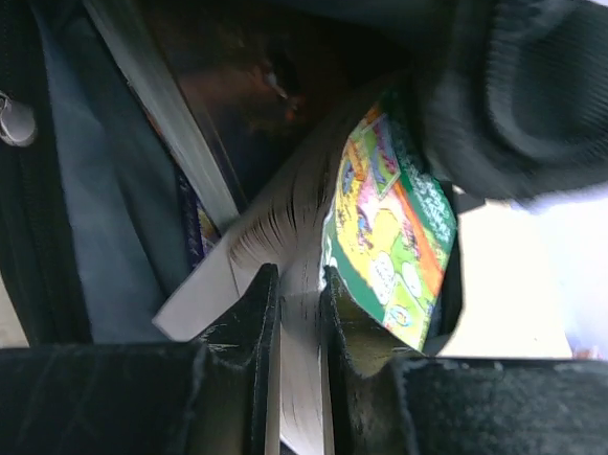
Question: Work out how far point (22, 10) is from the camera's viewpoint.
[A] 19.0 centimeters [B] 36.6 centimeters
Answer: [A] 19.0 centimeters

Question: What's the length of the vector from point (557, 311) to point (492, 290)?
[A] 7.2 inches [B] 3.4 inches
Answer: [A] 7.2 inches

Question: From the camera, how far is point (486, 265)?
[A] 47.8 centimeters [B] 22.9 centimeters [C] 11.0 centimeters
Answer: [A] 47.8 centimeters

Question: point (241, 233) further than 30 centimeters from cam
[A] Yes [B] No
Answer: [B] No

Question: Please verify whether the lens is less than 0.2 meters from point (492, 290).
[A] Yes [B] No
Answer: [B] No

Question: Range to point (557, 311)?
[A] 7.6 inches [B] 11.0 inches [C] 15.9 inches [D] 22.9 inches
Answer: [D] 22.9 inches

